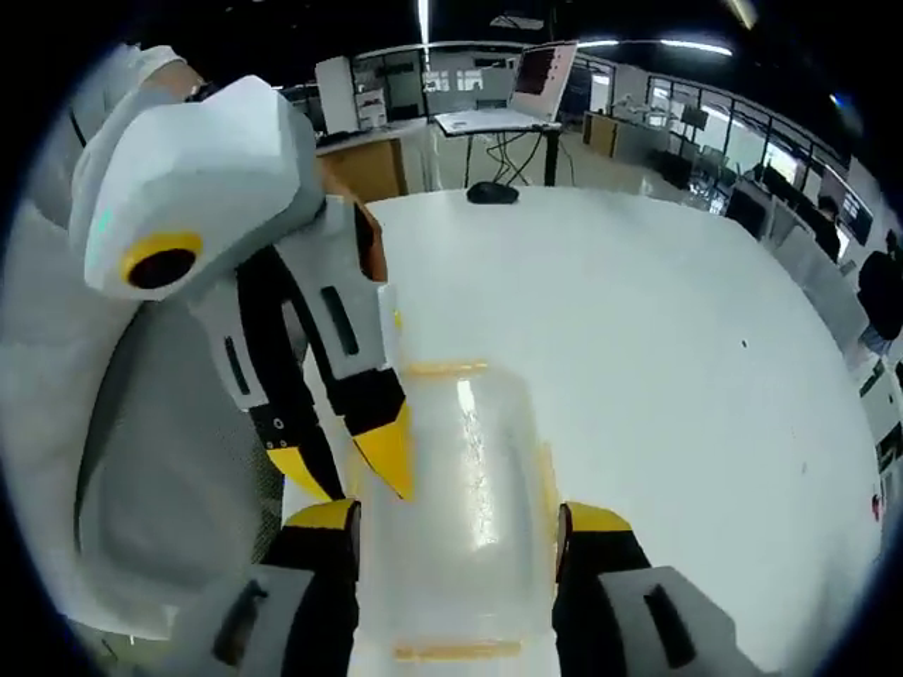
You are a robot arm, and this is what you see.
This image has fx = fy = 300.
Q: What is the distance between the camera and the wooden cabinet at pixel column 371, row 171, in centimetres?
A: I'd say 156.8 centimetres.
